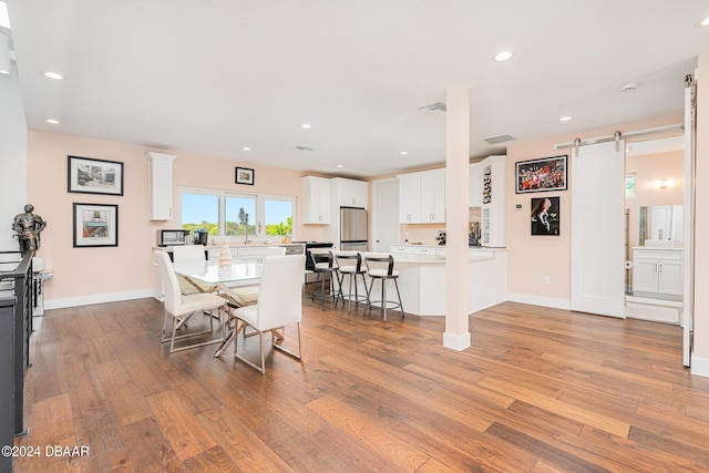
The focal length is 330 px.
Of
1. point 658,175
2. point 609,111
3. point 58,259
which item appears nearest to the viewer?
point 609,111

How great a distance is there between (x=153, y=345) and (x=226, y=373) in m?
1.14

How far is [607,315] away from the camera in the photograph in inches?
174

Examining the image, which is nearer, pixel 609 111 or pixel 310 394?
pixel 310 394

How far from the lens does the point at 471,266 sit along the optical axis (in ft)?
15.1

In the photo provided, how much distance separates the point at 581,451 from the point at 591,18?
260cm

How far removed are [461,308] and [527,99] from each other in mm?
2284

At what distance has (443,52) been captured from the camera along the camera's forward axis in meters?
2.57

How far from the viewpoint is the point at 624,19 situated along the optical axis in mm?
2168

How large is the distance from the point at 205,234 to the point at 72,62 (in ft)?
10.6

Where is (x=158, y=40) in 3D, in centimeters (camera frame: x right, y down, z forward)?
(-142, -142, 241)

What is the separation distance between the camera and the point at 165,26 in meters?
2.25

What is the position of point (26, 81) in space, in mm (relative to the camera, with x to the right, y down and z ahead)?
(-3050, -1440, 3084)

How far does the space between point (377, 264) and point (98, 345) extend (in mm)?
3342

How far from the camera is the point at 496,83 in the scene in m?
3.11

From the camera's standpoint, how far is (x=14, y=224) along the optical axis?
4.29 meters

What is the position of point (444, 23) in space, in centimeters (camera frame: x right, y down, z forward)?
(60, -142, 221)

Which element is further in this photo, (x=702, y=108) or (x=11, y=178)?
(x=11, y=178)

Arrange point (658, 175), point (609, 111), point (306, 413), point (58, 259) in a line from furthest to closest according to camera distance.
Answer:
1. point (658, 175)
2. point (58, 259)
3. point (609, 111)
4. point (306, 413)

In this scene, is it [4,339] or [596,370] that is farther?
[596,370]

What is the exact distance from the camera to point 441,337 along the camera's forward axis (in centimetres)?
352

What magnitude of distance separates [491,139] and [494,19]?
9.83 feet

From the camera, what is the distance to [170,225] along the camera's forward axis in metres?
5.73
